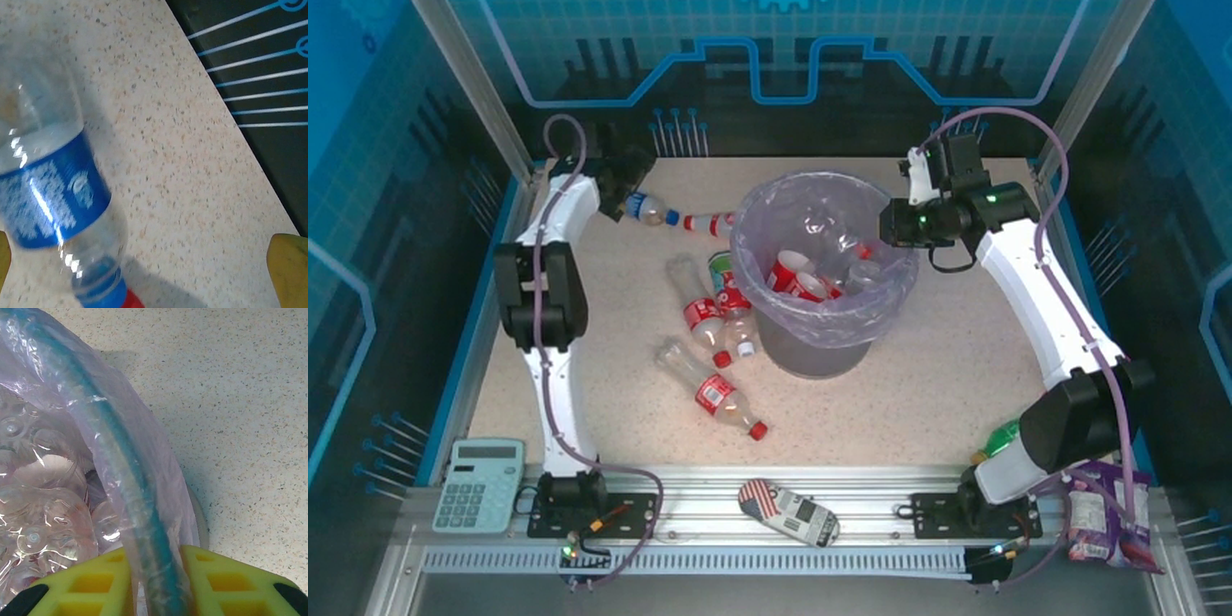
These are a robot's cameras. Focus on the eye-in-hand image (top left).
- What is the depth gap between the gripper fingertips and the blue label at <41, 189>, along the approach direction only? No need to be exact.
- about 28 mm
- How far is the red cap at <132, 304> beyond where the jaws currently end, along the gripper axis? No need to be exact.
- about 52 mm
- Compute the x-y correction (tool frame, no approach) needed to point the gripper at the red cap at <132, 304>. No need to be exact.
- left by 3 mm, down by 112 mm
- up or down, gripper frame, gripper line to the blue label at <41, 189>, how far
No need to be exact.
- up by 3 mm
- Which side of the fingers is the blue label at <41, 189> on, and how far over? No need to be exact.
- left by 41 mm
